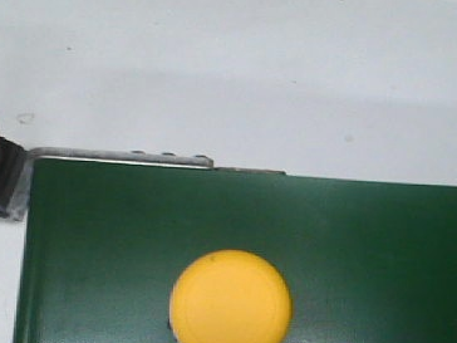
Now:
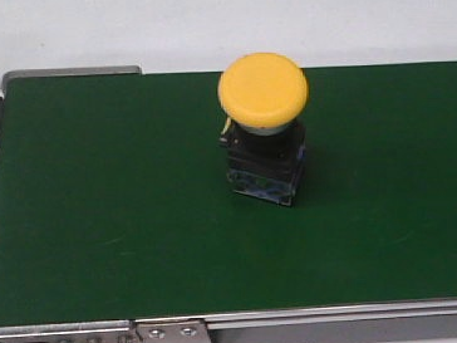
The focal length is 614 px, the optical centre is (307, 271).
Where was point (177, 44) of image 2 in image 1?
[239, 70]
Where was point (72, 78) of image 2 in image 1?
[123, 164]
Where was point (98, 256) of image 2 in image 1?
out of view
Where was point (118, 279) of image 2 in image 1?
out of view
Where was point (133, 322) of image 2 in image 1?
out of view
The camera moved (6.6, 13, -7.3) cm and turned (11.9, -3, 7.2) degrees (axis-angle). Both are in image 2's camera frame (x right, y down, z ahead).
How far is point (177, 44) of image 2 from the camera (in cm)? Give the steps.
Same point in image 1: (239, 70)
Lens distortion: small
Corrected for the turn = (239, 70) rotated by (-11.9, 3, -7.2) degrees = (258, 212)
Shift in y = 212 - 44 = 168 px
Pixels from centre = 212 - 271 = -59 px
Depth = (focal length * move down - pixels from centre * move ahead) / shift = (614 * 13 - (-59) * (-7.3)) / 168 = (7982 - 430.7) / 168 = 7551.3 / 168 = 44.9 cm
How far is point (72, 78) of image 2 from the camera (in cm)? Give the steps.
Same point in image 1: (123, 164)
Lens distortion: small
Corrected for the turn = (123, 164) rotated by (-11.9, 3, -7.2) degrees = (156, 314)
Shift in y = 314 - 78 = 236 px
Pixels from centre = 314 - 271 = 43 px
Depth = (focal length * move down - pixels from centre * move ahead) / shift = (614 * 13 - 43 * (-7.3)) / 236 = (7982 - (-313.9)) / 236 = 8295.9 / 236 = 35.2 cm
